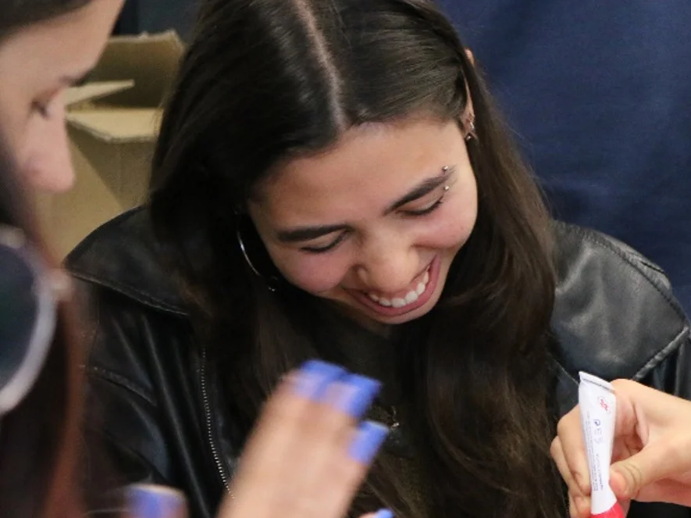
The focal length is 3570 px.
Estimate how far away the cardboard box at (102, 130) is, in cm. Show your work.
Edge pixels: (130, 35), (68, 253)
True size ≈ 17.1 cm
Apparent size = √((130 - 68)² + (253 - 35)²) = 227 px
Depth = focal length · true size / apparent size = 3570 · 17.1 / 227 = 268.9 cm
